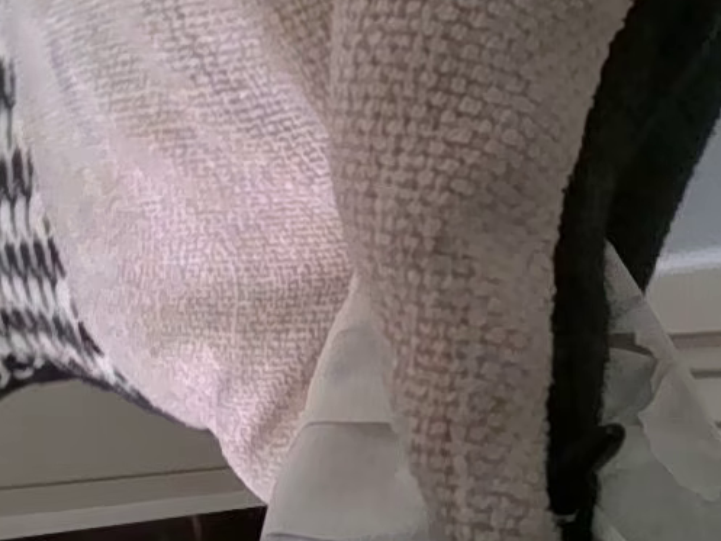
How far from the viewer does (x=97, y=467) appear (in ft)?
2.099

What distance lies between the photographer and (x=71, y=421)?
24.88 inches

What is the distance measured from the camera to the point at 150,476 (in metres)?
0.658

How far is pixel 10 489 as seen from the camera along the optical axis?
0.605 meters

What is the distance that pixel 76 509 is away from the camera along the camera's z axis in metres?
0.638
